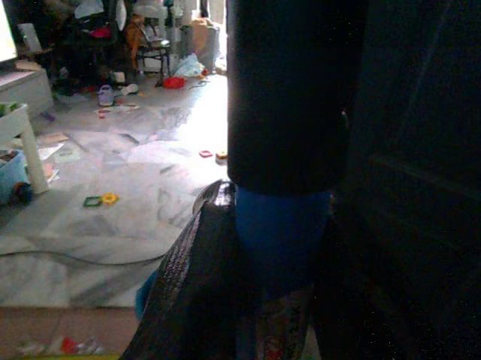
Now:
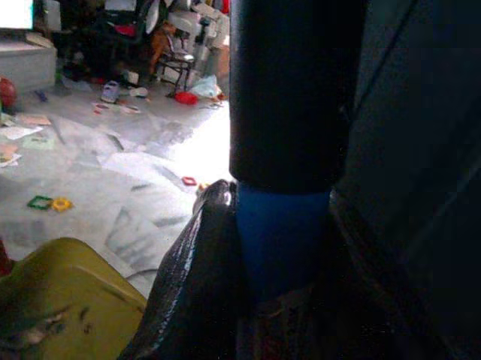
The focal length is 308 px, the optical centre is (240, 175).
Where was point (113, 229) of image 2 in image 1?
[159, 206]
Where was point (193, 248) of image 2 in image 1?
on the gripper
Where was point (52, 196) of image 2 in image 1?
[100, 194]
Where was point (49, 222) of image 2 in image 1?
[106, 214]
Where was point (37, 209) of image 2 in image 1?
[92, 207]
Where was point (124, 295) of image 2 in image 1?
hidden
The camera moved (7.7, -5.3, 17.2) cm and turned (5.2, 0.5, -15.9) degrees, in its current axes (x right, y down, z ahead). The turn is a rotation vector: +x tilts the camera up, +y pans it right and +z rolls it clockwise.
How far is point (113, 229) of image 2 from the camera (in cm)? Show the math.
Same point in image 1: (159, 206)
Lens distortion: small
With the camera's turn undone = (159, 206) rotated by (-5.2, -0.5, 15.9) degrees = (146, 210)
Parallax in x = 146 - 113 = 33 px
Pixels from centre = 146 - 240 = -94 px
Depth = (focal length × move right - pixels from centre × move ahead) / parallax = (308 × 7.7 - (-94) × 17.2) / 33 = (2371.6 - (-1616.8)) / 33 = 3988.4 / 33 = 120.9 cm
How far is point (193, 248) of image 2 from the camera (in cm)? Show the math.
Same point in image 1: it moves with the camera, so can't triangulate
Depth by eye ≈ 6.2 cm
